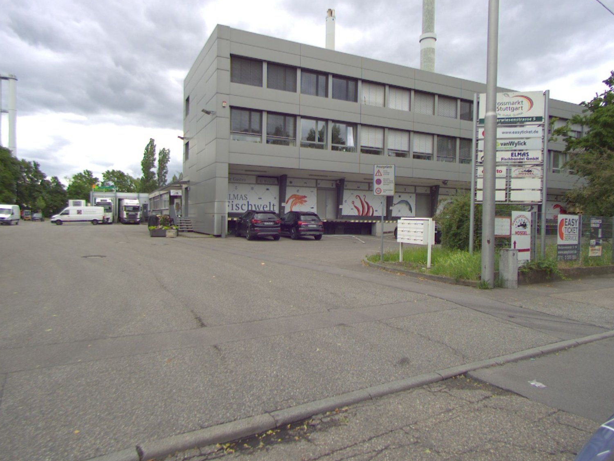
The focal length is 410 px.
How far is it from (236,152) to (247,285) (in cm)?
1753

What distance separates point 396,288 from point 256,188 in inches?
827

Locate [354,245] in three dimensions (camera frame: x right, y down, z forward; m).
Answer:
(2.48, 0.76, 21.14)

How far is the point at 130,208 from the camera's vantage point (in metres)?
64.6

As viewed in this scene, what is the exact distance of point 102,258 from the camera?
13331 millimetres

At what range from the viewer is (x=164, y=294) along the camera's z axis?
306 inches

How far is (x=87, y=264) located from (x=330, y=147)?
771 inches

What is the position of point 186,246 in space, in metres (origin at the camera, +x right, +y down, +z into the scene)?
(-5.50, 0.70, 18.33)

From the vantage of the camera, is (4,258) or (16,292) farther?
(4,258)

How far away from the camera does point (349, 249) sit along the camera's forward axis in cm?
1910

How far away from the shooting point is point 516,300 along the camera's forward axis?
840cm

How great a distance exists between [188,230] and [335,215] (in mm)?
11468

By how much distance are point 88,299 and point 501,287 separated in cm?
874

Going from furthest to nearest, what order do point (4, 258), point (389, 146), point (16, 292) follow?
point (389, 146) → point (4, 258) → point (16, 292)

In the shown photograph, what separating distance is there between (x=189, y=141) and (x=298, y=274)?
990 inches

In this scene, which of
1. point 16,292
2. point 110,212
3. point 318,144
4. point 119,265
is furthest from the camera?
point 110,212

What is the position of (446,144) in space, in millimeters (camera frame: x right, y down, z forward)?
(12133, -7228, 35744)

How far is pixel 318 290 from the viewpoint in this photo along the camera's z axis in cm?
852

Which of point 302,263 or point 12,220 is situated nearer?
point 302,263

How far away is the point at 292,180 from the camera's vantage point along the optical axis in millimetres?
30203

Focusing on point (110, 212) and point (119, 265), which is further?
point (110, 212)

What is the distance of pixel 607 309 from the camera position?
26.4 feet

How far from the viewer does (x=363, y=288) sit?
8.87m
